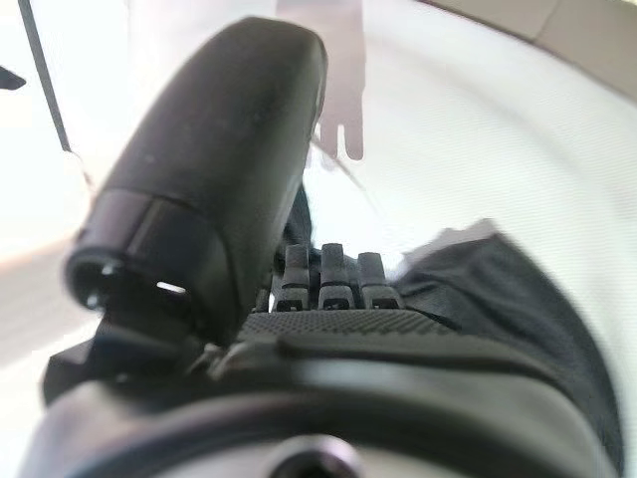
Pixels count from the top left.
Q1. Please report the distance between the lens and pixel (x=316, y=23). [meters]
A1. Pixel (x=316, y=23) sits about 0.335 meters away.

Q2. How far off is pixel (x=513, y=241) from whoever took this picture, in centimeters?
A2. Estimated at 24.5 centimeters.

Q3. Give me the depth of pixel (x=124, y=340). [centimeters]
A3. About 5.3 centimeters from the camera.

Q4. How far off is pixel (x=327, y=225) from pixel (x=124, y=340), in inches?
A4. Just about 10.3 inches.

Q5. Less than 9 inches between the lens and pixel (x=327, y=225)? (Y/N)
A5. N.

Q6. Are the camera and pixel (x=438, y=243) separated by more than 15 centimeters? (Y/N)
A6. Y.

